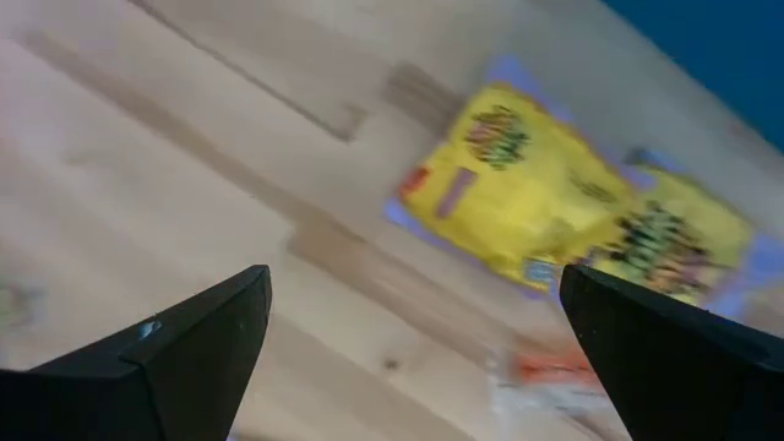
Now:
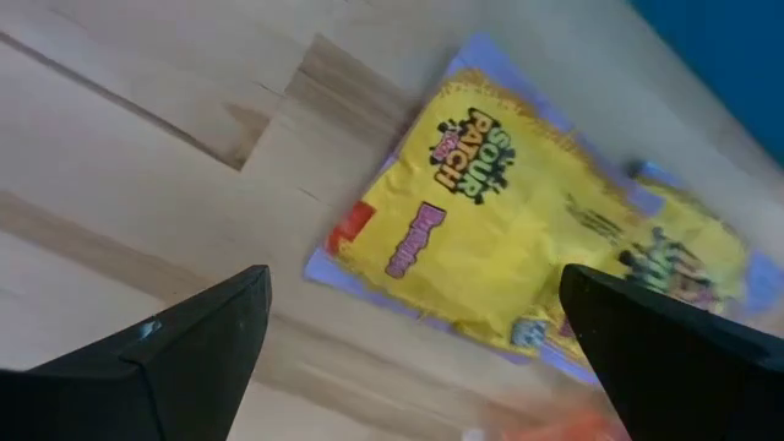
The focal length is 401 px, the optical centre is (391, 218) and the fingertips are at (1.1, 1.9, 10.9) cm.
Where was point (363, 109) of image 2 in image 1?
[428, 106]
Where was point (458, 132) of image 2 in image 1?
[487, 121]
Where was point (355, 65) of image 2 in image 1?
[424, 77]
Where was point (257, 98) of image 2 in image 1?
[361, 99]
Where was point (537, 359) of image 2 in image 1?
[547, 293]
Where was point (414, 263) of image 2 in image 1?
[455, 209]
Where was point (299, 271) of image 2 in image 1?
[380, 211]
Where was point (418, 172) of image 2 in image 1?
[458, 146]
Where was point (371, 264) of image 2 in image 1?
[426, 208]
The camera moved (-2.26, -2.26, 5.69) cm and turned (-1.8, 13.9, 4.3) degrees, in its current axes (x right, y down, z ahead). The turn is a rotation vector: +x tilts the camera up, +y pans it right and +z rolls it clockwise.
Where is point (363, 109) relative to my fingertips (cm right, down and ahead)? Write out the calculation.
Match in image 1: (428, 106)
Lens distortion: small
Without the rotation = (428, 106) rotated by (1.8, -13.9, -4.3) degrees = (321, 92)
Shift in x = 321 − 363 = -42 px
Pixels from centre = 321 − 391 = -70 px
Depth = (focal length × move right − pixels from centre × move ahead) ÷ shift = (401 × (-2.26) − (-70) × 5.69) ÷ (-42) = (-906.26 − (-398.3)) ÷ (-42) = -507.96 ÷ (-42) = 12.1 cm
Right of the camera = (x − centre x) × depth ÷ focal length = (363 − 391) × 12.1 ÷ 401 = -0.8 cm
Down from the camera = (y − centre y) × depth ÷ focal length = (109 − 218) × 12.1 ÷ 401 = -3.3 cm
From the fingertips = (right, down, depth) − fingertips = (-0.8, -3.3, 12.1) − (1.1, 1.9, 10.9) = (-1.9, -5.2, 1.2) cm
Would closing now pinch that exact spot? no
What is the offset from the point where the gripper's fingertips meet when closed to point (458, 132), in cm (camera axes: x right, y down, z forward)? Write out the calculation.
Match in image 1: (487, 121)
Lens distortion: small
Without the rotation = (487, 121) rotated by (1.8, -13.9, -4.3) degrees = (381, 107)
Shift in x = 381 − 458 = -77 px
Pixels from centre = 381 − 391 = -10 px
Depth = (focal length × move right − pixels from centre × move ahead) ÷ shift = (401 × (-2.26) − (-10) × 5.69) ÷ (-77) = (-906.26 − (-56.9)) ÷ (-77) = -849.36 ÷ (-77) = 11.0 cm
Right of the camera = (x − centre x) × depth ÷ focal length = (458 − 391) × 11.0 ÷ 401 = 1.8 cm
Down from the camera = (y − centre y) × depth ÷ focal length = (132 − 218) × 11.0 ÷ 401 = -2.4 cm
From the fingertips = (right, down, depth) − fingertips = (1.8, -2.4, 11.0) − (1.1, 1.9, 10.9) = (0.7, -4.3, 0.1) cm
Would closing now pinch that exact spot? no
